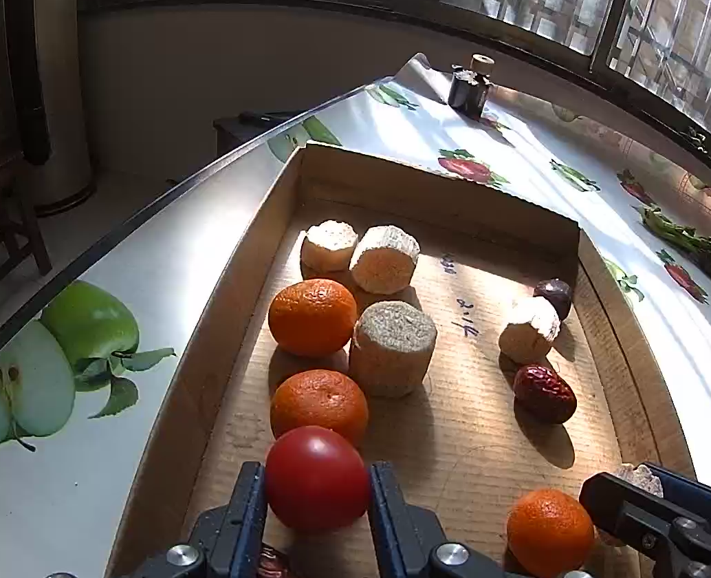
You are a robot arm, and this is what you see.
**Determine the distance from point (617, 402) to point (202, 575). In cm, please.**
About 21.3 cm apart.

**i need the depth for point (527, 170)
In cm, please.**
45.1 cm from the camera.

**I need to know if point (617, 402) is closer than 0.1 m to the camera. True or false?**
False

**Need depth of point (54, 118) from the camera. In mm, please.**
Looks like 1274 mm.

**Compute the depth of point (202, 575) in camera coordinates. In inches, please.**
I'd say 2.5 in.

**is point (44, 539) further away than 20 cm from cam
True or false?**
False

